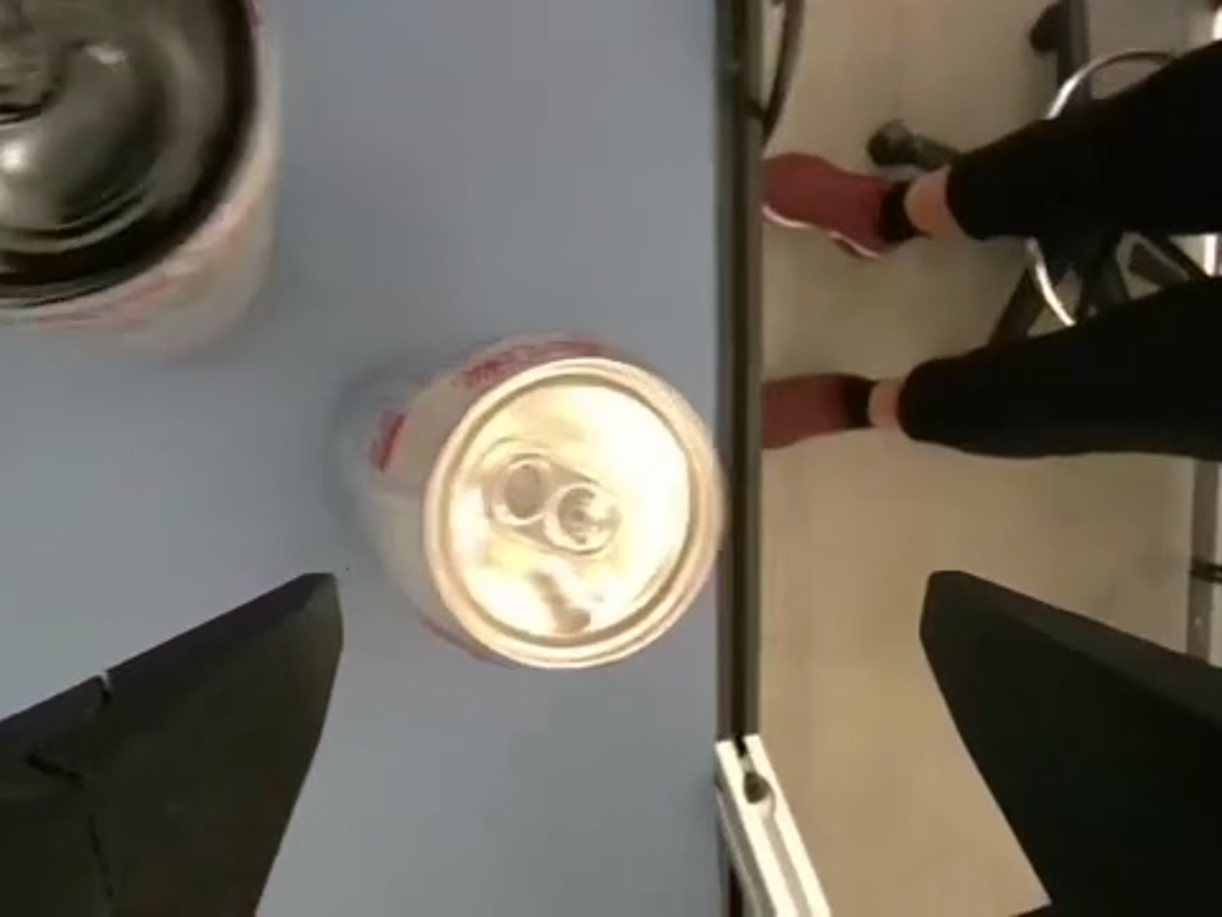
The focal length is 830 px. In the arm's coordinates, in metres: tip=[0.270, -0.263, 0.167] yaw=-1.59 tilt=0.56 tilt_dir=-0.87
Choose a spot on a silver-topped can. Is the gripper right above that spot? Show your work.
Silver-topped can: at (563, 510)
Spot straight below the gripper: (524, 579)
Offset right in the picture ≈ 0.007 m
Offset up in the picture ≈ 0.011 m
Picture right, in the arm's axes = (cos(yaw), sin(yaw)) = (cos(-1.59), sin(-1.59)) = (-0.019, -1.000)
Picture up, in the arm's axes = (-sin(yaw), cos(yaw)) = (1.000, -0.019)
Move = offset right · picture right + offset up · picture up = 0.007 · (-0.019, -1.000) + 0.011 · (1.000, -0.019) = (0.011, -0.007) m
New position = tip + move = (0.270, -0.263) + (0.011, -0.007) = (0.281, -0.270) m
Distance to move = √(0.011² + (-0.007)²) = 0.013 m
Lined up (within 0.02 m)? 0.013 < 0.02, so yes
